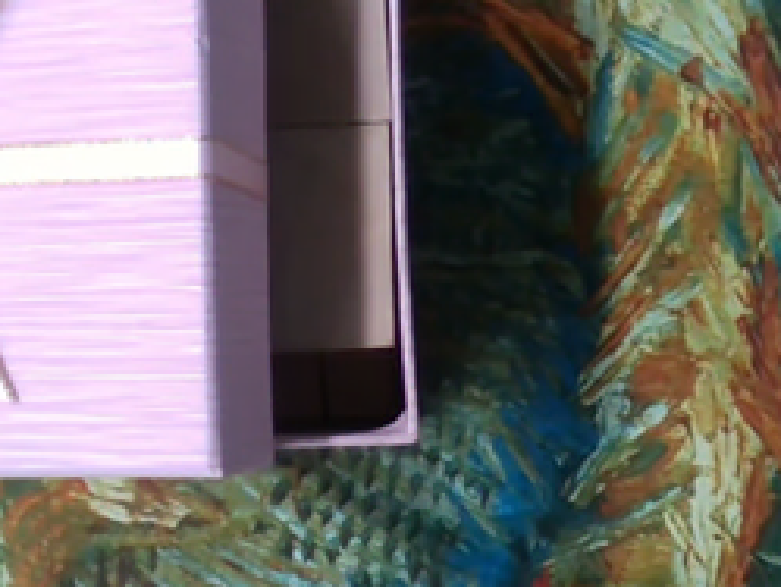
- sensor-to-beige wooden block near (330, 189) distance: 36 cm.
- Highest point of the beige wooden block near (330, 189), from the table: 7 cm.
